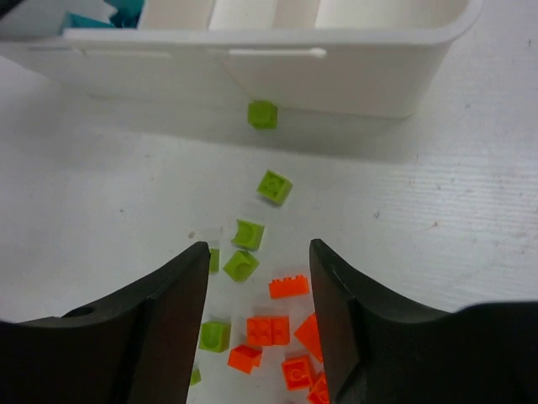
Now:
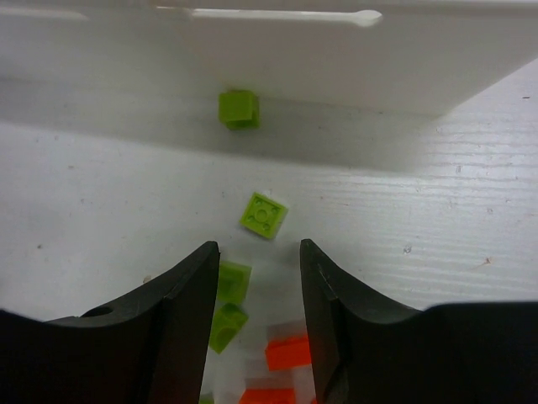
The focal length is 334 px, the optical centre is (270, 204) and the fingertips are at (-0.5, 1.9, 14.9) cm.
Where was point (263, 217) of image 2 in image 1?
[273, 187]
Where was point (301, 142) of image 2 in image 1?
[305, 139]
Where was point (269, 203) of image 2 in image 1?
[277, 177]
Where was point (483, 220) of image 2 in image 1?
[433, 194]
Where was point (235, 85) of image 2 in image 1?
[259, 99]
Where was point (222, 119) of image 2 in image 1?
[249, 121]
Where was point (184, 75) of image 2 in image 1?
[225, 90]
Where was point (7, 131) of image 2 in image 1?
[107, 133]
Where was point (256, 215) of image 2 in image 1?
[268, 186]
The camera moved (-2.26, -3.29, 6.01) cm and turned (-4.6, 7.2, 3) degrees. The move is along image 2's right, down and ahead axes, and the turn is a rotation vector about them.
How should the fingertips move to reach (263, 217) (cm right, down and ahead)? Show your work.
Match in image 1: (273, 187)
Lens distortion: small
With the camera's turn undone = (273, 187) rotated by (4.6, -7.2, -3) degrees = (229, 161)
Parallax in y = 161 − 217 = -56 px
Pixels from centre = 161 − 204 = -43 px
Depth = (focal length × move down − pixels from centre × move ahead) / parallax = (334 × (-3.29) − (-43) × 6.01) / (-56) = (-1098.86 − (-258.43)) / (-56) = -840.43 / (-56) = 15.0 cm
Right of the camera = (x − centre x) × depth / focal length = (263 − 270) × 15.0 / 334 = -0.3 cm
Down from the camera = (y − centre y) × depth / focal length = (217 − 204) × 15.0 / 334 = 0.6 cm
Offset = (right, down, depth) − fingertips = (-0.3, 0.6, 15.0) − (-0.5, 1.9, 14.9) = (0.2, -1.3, 0.1) cm
Would closing now pinch that exact spot? maybe
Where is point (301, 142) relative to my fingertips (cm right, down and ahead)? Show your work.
Match in image 1: (305, 139)
Lens distortion: small
With the camera's turn undone = (305, 139) rotated by (4.6, -7.2, -3) degrees = (259, 110)
Parallax in x = 259 − 301 = -42 px
Pixels from centre = 259 − 270 = -11 px
Depth = (focal length × move right − pixels from centre × move ahead) / parallax = (334 × (-2.26) − (-11) × 6.01) / (-42) = (-754.84 − (-66.11)) / (-42) = -688.73 / (-42) = 16.4 cm
Right of the camera = (x − centre x) × depth / focal length = (301 − 270) × 16.4 / 334 = 1.5 cm
Down from the camera = (y − centre y) × depth / focal length = (142 − 204) × 16.4 / 334 = -3.0 cm
Offset = (right, down, depth) − fingertips = (1.5, -3.0, 16.4) − (-0.5, 1.9, 14.9) = (2.0, -4.9, 1.5) cm
Would closing now pinch that exact spot? no
